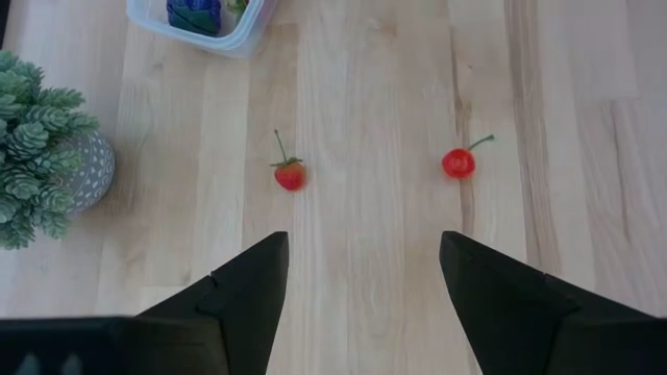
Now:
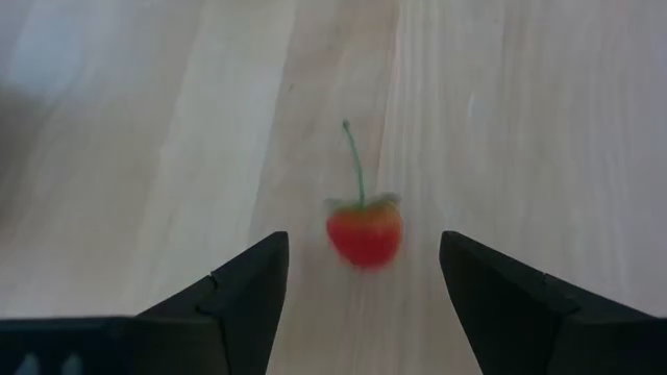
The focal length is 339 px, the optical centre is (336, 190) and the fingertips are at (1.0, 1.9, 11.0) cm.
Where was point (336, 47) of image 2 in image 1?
[270, 91]
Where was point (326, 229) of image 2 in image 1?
[272, 177]
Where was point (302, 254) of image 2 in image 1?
[266, 191]
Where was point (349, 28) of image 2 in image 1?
[275, 81]
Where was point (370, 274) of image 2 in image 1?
[295, 194]
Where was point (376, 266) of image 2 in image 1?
[296, 190]
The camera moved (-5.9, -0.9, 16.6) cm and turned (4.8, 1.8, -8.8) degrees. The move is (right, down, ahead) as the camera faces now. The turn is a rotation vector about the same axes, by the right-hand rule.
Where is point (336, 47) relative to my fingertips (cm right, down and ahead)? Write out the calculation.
Same point in image 1: (270, 91)
Lens distortion: small
Corrected for the turn = (270, 91) rotated by (-4.8, -1.8, 8.8) degrees = (274, 111)
Disparity in y = 111 - 47 = 64 px
Pixels from centre = 111 - 190 = -79 px
Depth = (focal length × move down - pixels from centre × move ahead) / disparity = (339 × (-0.9) - (-79) × 16.6) / 64 = (-305.1 - (-1311.4)) / 64 = 1006.3 / 64 = 15.7 cm
Right of the camera = (x - centre x) × depth / focal length = (336 - 336) × 15.7 / 339 = 0.0 cm
Down from the camera = (y - centre y) × depth / focal length = (47 - 190) × 15.7 / 339 = -6.6 cm
Offset = (right, down, depth) - fingertips = (0.0, -6.6, 15.7) - (1.0, 1.9, 11.0) = (-1.0, -8.5, 4.7) cm
Would closing now pinch that exact spot? no
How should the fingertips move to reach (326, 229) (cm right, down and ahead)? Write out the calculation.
Same point in image 1: (272, 177)
Lens distortion: small
Corrected for the turn = (272, 177) rotated by (-4.8, -1.8, 8.8) degrees = (262, 195)
Disparity in x = 262 - 326 = -64 px
Pixels from centre = 262 - 336 = -74 px
Depth = (focal length × move right - pixels from centre × move ahead) / disparity = (339 × (-5.9) - (-74) × 16.6) / (-64) = (-2000.1 - (-1228.4)) / (-64) = -771.7 / (-64) = 12.1 cm
Right of the camera = (x - centre x) × depth / focal length = (326 - 336) × 12.1 / 339 = -0.4 cm
Down from the camera = (y - centre y) × depth / focal length = (229 - 190) × 12.1 / 339 = 1.4 cm
Offset = (right, down, depth) - fingertips = (-0.4, 1.4, 12.1) - (1.0, 1.9, 11.0) = (-1.4, -0.5, 1.1) cm
Would closing now pinch that exact spot? maybe
